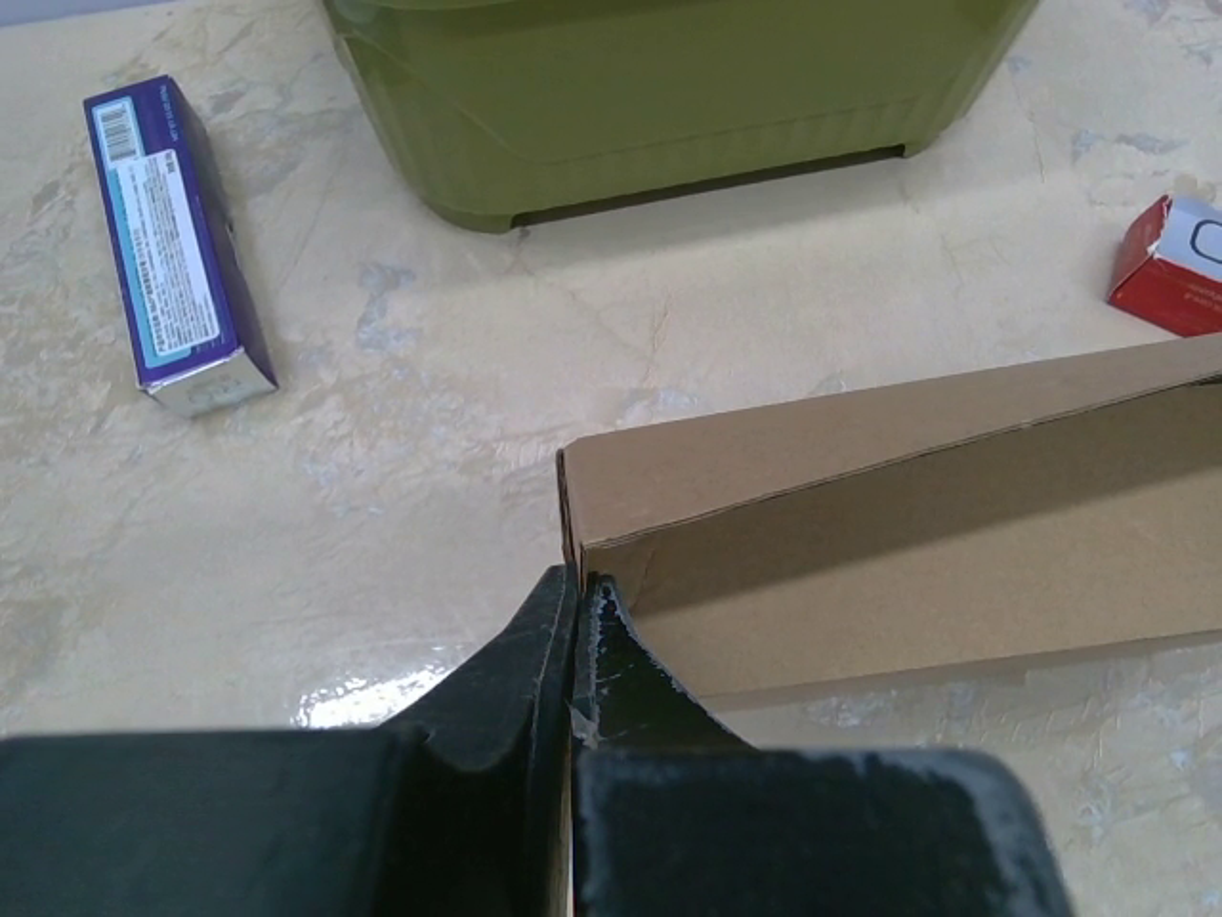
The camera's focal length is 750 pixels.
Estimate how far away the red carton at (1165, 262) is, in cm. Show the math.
True size ≈ 6.7 cm
Edge pixels: (1165, 197), (1165, 327)
Apparent size = 327 - 197 = 130 px
Distance from the camera = focal length · true size / apparent size = 750 · 6.7 / 130 = 38.7 cm
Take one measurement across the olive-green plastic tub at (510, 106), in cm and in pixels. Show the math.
True size ≈ 30.9 cm
Edge pixels: (371, 115), (959, 115)
Apparent size = 959 - 371 = 588 px
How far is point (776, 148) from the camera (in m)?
0.392
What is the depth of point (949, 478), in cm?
19.2
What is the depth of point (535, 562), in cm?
35.1
